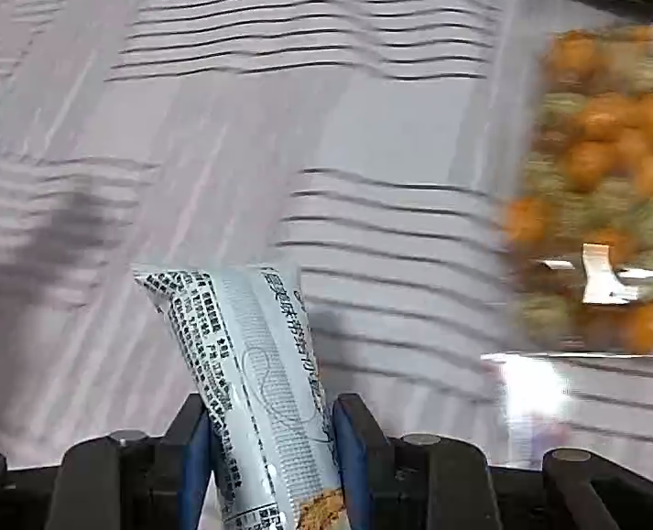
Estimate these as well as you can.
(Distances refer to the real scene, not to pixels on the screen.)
(1) Quick check: how far is the point at (379, 329) from the point at (302, 244)? Answer in a sentence.
Solution: The distance separating the point at (379, 329) and the point at (302, 244) is roughly 1.7 inches.
(2) Estimate the distance between the camera and the point at (46, 311). Answer in a sentence.
Solution: In this image, the depth of the point at (46, 311) is roughly 10.3 inches.
(3) Find the depth of the point at (538, 237). Answer in a sentence.
Solution: The point at (538, 237) lies at roughly 8.2 inches from the camera.
(4) Is the point at (453, 328) located more distant from the camera compared to the point at (27, 493)?
Solution: yes
(5) Could you estimate how far the point at (141, 48) is from the camera? Answer in a sentence.
Solution: The distance from the camera to the point at (141, 48) is 13.0 inches.
(6) What's the depth of the point at (379, 329) in this frame? Answer in a sentence.
Solution: In camera coordinates, the point at (379, 329) has a depth of 8.4 inches.
